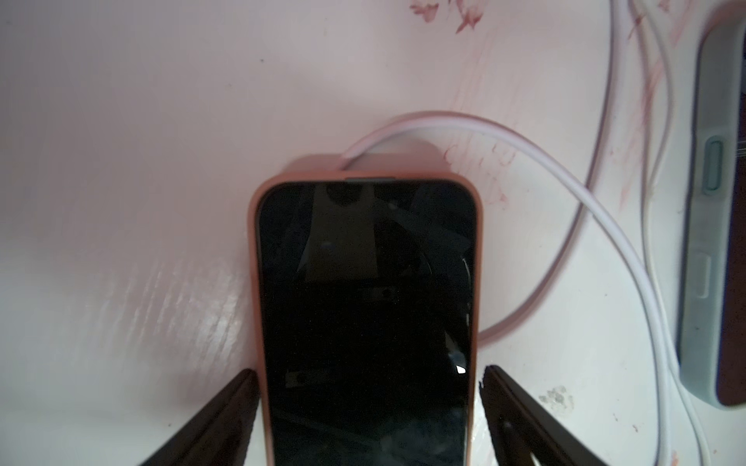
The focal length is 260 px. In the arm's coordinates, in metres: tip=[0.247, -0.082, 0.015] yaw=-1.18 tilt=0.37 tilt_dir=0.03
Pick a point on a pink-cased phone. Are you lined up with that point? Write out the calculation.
Pink-cased phone: pixel (365, 322)
Spot straight below the gripper: (370, 379)
Gap right in the image ~ -0.002 m
Gap up in the image ~ 0.021 m
Image right, in the arm's axes = (cos(yaw), sin(yaw)) = (cos(-1.18), sin(-1.18)) = (0.381, -0.925)
Image up, in the arm's axes = (-sin(yaw), cos(yaw)) = (0.925, 0.381)
Move = gap right * image right + gap up * image up = -0.002 * (0.381, -0.925) + 0.021 * (0.925, 0.381) = (0.019, 0.010) m
Goal = tip + move = (0.247, -0.082) + (0.019, 0.010) = (0.266, -0.072) m
Length of the move = sqrt(0.019**2 + 0.010**2) = 0.021 m
Lined up (within 0.02 m)? 0.021 >= 0.02, so no
